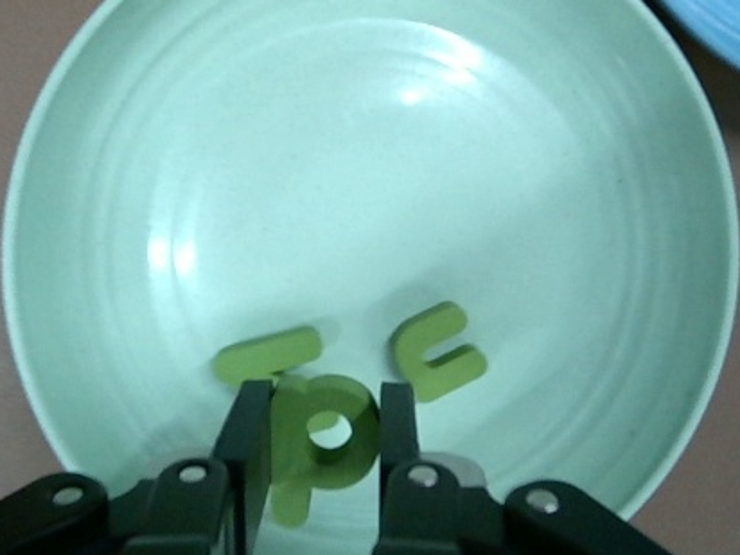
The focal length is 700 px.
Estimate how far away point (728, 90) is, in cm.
22.4
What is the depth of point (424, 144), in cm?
21.0
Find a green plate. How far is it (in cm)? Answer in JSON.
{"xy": [365, 108], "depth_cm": 20.8}
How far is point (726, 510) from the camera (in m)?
0.221
